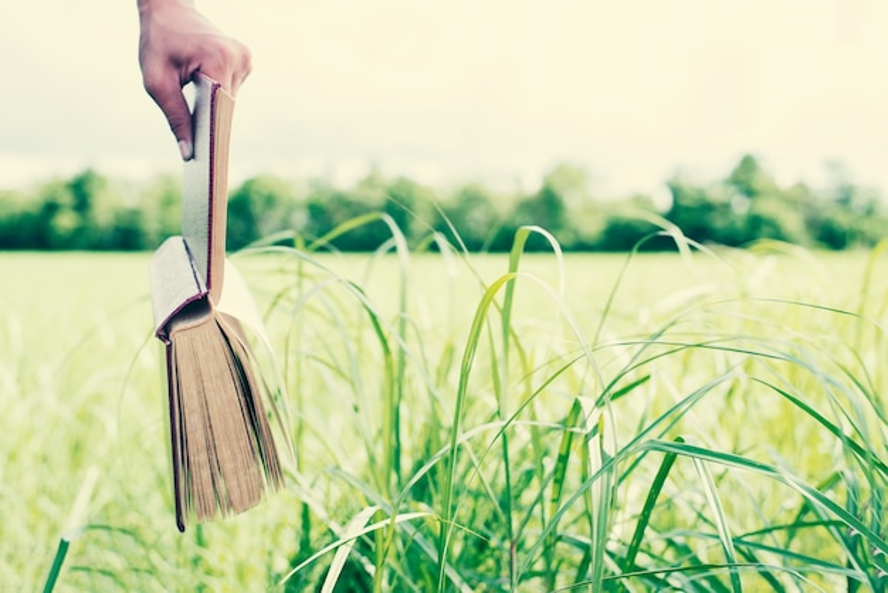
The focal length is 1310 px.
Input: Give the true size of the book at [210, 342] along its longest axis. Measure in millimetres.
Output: Best guess, 270 millimetres.
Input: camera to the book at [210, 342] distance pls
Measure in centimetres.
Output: It's about 79.9 centimetres away.
